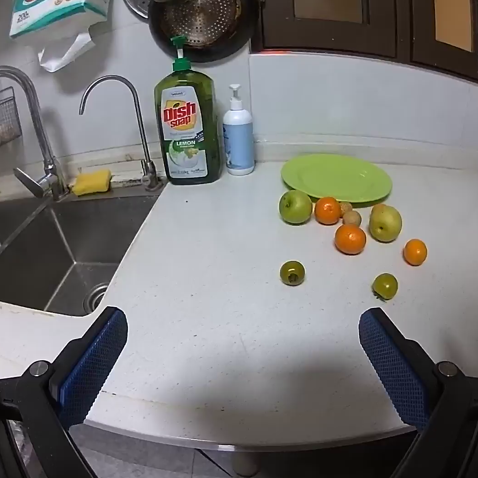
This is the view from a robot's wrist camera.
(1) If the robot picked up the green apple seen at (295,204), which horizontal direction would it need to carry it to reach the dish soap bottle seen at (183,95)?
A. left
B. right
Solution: A
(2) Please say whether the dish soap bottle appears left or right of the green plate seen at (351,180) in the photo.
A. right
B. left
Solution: B
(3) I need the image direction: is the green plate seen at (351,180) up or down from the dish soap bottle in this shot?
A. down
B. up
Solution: A
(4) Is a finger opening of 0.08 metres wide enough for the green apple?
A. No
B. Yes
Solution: B
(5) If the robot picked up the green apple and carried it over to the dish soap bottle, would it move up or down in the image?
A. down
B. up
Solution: B
